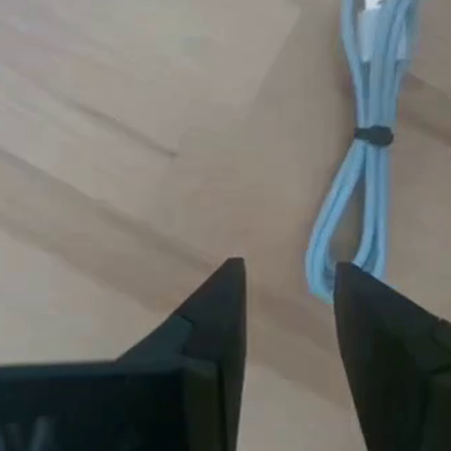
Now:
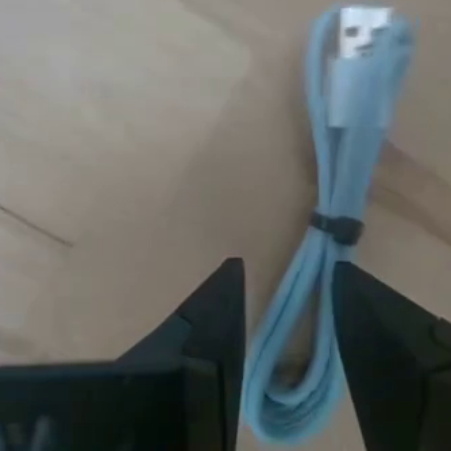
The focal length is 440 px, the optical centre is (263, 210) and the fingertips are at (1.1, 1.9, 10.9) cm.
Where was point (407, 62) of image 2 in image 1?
[415, 7]
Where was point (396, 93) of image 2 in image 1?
[413, 33]
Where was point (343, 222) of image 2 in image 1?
[376, 129]
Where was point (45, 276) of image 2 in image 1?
[157, 177]
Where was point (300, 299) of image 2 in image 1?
[345, 201]
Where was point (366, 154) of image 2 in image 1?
[390, 80]
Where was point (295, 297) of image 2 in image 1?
[340, 200]
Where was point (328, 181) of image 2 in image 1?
[364, 103]
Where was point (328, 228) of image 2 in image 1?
[367, 137]
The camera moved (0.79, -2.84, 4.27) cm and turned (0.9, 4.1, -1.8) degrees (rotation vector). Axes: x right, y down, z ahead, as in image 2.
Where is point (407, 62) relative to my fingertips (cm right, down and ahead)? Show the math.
Same point in image 1: (415, 7)
Lens distortion: small
Without the rotation = (415, 7) rotated by (-0.9, -4.1, 1.8) degrees = (386, 24)
Disparity in y = 24 − 62 = -38 px
Pixels from centre = 24 − 210 = -186 px
Depth = (focal length × move down − pixels from centre × move ahead) ÷ disparity = (440 × (-2.84) − (-186) × 4.27) ÷ (-38) = (-1249.6 − (-794.22)) ÷ (-38) = -455.38 ÷ (-38) = 12.0 cm
Right of the camera = (x − centre x) × depth ÷ focal length = (407 − 263) × 12.0 ÷ 440 = 3.9 cm
Down from the camera = (y − centre y) × depth ÷ focal length = (62 − 210) × 12.0 ÷ 440 = -4.0 cm
From the fingertips = (right, down, depth) − fingertips = (3.9, -4.0, 12.0) − (1.1, 1.9, 10.9) = (2.8, -5.9, 1.1) cm
Between the fingers? no
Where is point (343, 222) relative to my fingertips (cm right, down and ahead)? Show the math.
Same point in image 1: (376, 129)
Lens distortion: small
Without the rotation = (376, 129) rotated by (-0.9, -4.1, 1.8) degrees = (345, 140)
Disparity in y = 140 − 222 = -82 px
Pixels from centre = 140 − 210 = -70 px
Depth = (focal length × move down − pixels from centre × move ahead) ÷ disparity = (440 × (-2.84) − (-70) × 4.27) ÷ (-82) = (-1249.6 − (-298.9)) ÷ (-82) = -950.7 ÷ (-82) = 11.6 cm
Right of the camera = (x − centre x) × depth ÷ focal length = (343 − 263) × 11.6 ÷ 440 = 2.1 cm
Down from the camera = (y − centre y) × depth ÷ focal length = (222 − 210) × 11.6 ÷ 440 = 0.3 cm
From the fingertips = (right, down, depth) − fingertips = (2.1, 0.3, 11.6) − (1.1, 1.9, 10.9) = (1.0, -1.6, 0.7) cm
Between the fingers? maybe
